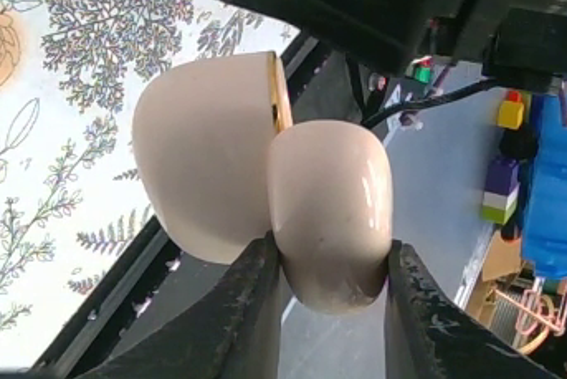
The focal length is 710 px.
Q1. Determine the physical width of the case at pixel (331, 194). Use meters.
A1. 0.021 meters.

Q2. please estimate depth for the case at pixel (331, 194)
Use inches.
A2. 4.7 inches.

